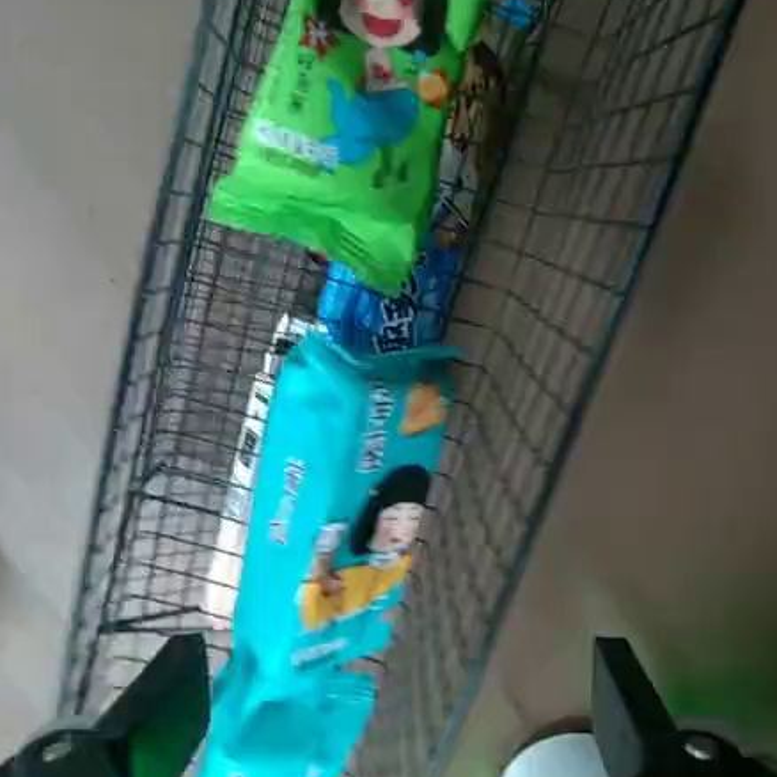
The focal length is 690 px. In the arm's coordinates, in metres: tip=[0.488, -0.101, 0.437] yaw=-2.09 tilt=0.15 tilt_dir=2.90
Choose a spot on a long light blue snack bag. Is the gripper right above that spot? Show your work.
Long light blue snack bag: pixel (337, 543)
Where the gripper would land: (407, 538)
Gap right in the image: about -0.018 m
Gap up in the image: about 0.009 m
Image right, in the arm's axes = (cos(yaw), sin(yaw)) = (cos(-2.09), sin(-2.09)) = (-0.496, -0.868)
Image up, in the arm's axes = (-sin(yaw), cos(yaw)) = (0.868, -0.496)
Move = gap right * image right + gap up * image up = -0.018 * (-0.496, -0.868) + 0.009 * (0.868, -0.496) = (0.017, 0.011) m
New position = tip + move = (0.488, -0.101) + (0.017, 0.011) = (0.505, -0.090) m
Distance to move = sqrt(0.017^2 + 0.011^2) = 0.02025 m
Lined up (within 0.02 m)? 0.02025 >= 0.02, so no
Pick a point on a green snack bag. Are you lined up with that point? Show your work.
Green snack bag: pixel (353, 117)
Where the gripper would land: (407, 538)
Gap right in the image: about -0.010 m
Gap up in the image: about 0.118 m
Image right, in the arm's axes = (cos(yaw), sin(yaw)) = (cos(-2.09), sin(-2.09)) = (-0.496, -0.868)
Image up, in the arm's axes = (-sin(yaw), cos(yaw)) = (0.868, -0.496)
Move = gap right * image right + gap up * image up = -0.010 * (-0.496, -0.868) + 0.118 * (0.868, -0.496) = (0.107, -0.050) m
New position = tip + move = (0.488, -0.101) + (0.107, -0.050) = (0.595, -0.151) m
Distance to move = sqrt(0.107^2 + (-0.050)^2) = 0.118 m
Lined up (within 0.02 m)? 0.118 >= 0.02, so no
